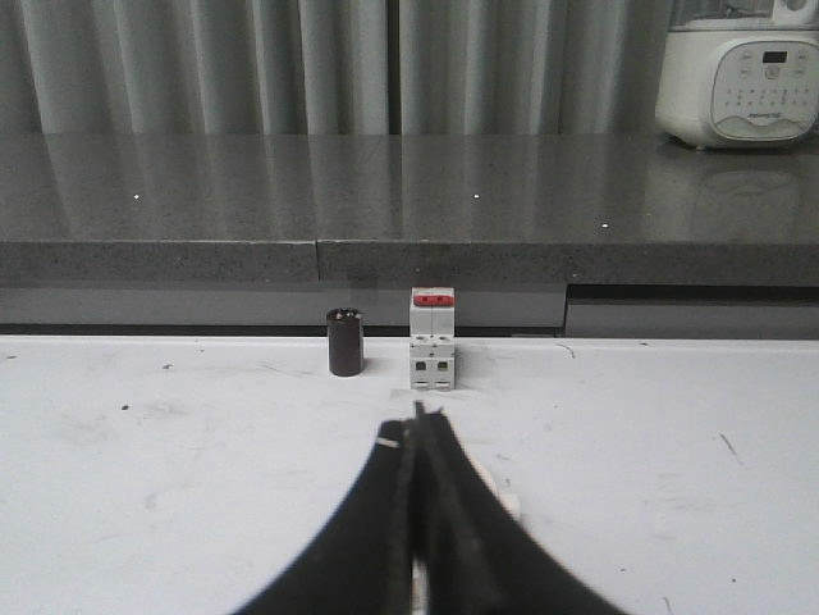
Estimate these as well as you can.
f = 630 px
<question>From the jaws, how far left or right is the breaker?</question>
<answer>Right 1.7 centimetres.</answer>
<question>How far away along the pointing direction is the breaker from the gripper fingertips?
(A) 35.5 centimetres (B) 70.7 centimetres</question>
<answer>(A) 35.5 centimetres</answer>
